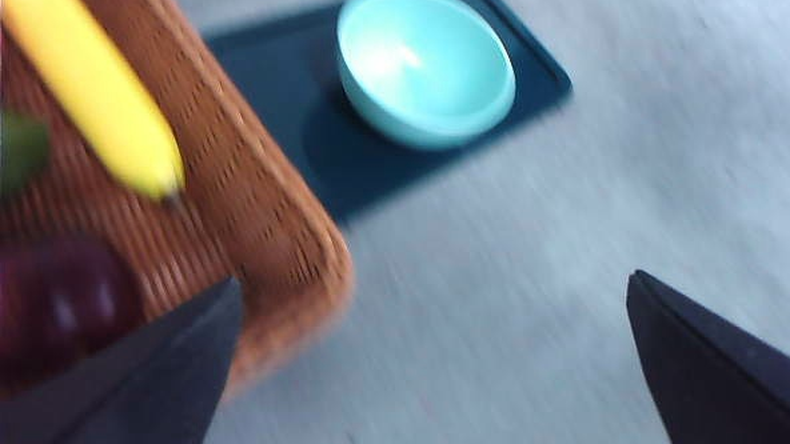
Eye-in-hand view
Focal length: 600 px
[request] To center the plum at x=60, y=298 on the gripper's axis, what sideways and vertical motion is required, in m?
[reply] 0.149 meters to the left, 0.069 meters down
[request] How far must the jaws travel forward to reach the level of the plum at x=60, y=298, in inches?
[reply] Around 3.9 inches
